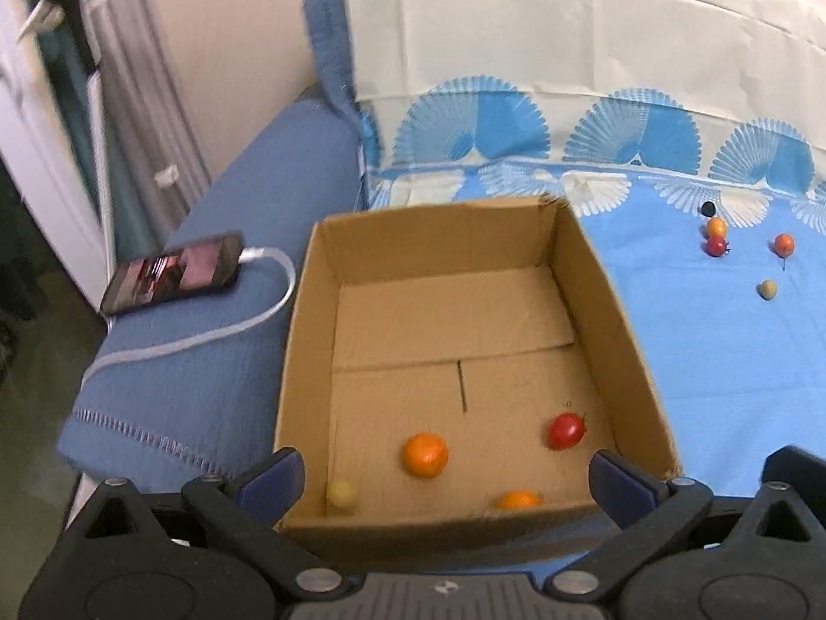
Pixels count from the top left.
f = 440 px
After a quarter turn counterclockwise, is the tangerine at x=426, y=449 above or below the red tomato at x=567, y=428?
Below.
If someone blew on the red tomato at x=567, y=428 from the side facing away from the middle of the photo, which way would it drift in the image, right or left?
Left.
